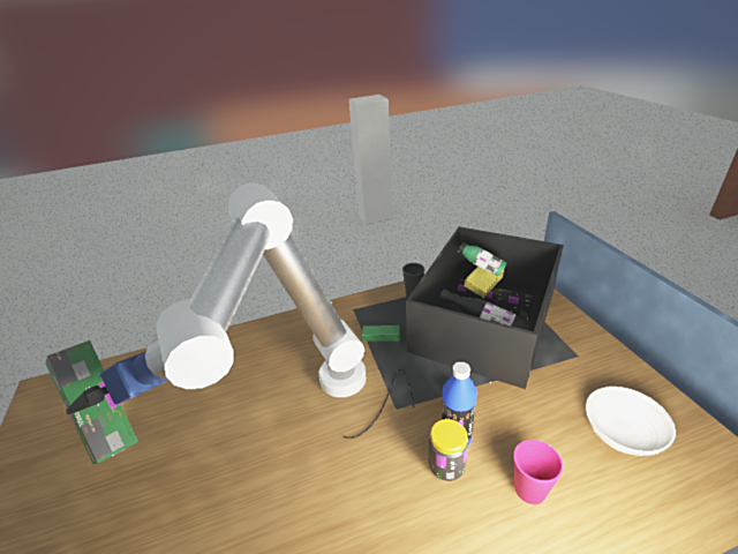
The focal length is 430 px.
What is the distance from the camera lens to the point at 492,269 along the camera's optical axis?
1.199 m

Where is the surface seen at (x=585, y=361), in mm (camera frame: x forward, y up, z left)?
(1065, -209, -533)

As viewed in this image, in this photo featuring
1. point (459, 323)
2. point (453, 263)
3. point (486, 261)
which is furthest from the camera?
point (453, 263)

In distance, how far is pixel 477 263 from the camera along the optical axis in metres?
1.212

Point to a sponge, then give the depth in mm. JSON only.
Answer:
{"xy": [481, 282], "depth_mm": 1214}

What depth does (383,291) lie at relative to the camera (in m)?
1.356

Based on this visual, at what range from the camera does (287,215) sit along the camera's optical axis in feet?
2.384

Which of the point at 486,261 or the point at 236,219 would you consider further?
the point at 486,261

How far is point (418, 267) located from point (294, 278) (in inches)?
21.77

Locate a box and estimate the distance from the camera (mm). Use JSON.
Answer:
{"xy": [95, 421], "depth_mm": 738}

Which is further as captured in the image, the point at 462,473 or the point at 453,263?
the point at 453,263

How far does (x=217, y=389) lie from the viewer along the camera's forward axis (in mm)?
1068

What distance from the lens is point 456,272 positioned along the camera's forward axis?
1.385 meters

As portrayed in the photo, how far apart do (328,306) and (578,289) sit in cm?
93.8

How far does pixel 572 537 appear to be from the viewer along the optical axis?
2.435 ft

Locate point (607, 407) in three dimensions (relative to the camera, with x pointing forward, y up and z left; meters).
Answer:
(0.934, -0.283, -0.515)

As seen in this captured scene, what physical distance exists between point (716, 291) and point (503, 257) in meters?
1.709

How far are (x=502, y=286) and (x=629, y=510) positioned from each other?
681mm

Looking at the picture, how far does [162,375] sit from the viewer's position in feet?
2.021

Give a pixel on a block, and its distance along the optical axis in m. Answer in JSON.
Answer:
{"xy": [381, 332], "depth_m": 1.162}
